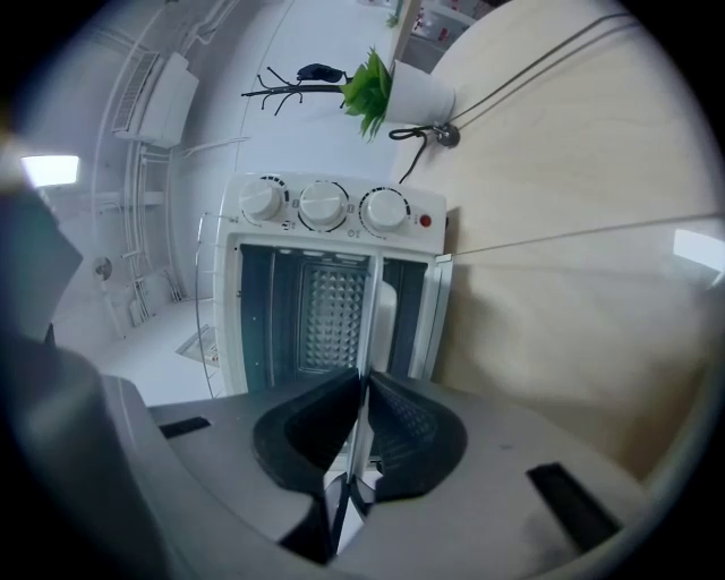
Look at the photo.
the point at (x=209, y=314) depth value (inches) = 58.2
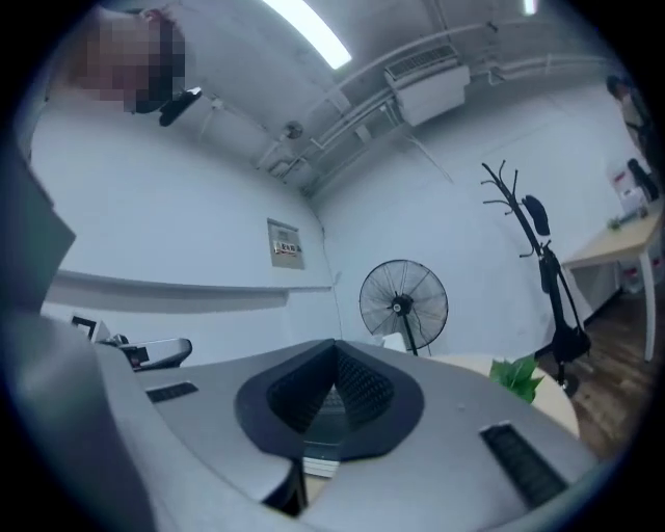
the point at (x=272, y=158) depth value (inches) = 70.2
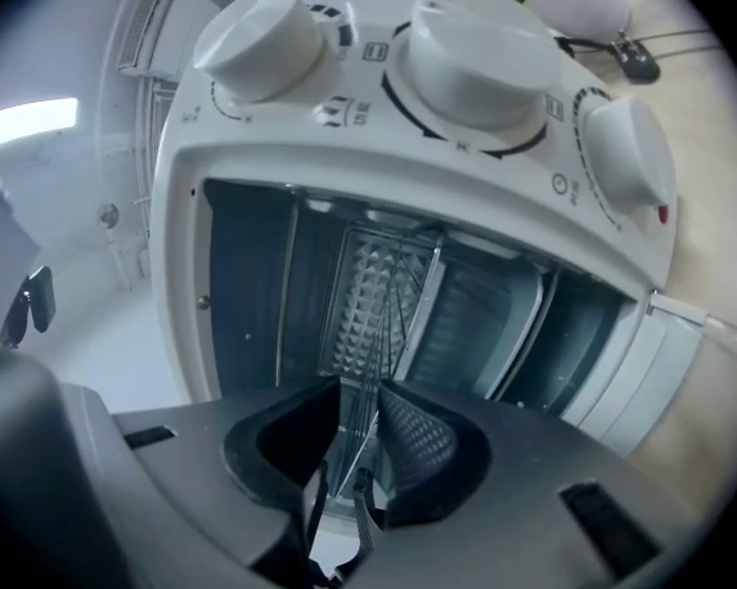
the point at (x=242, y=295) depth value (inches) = 4.1
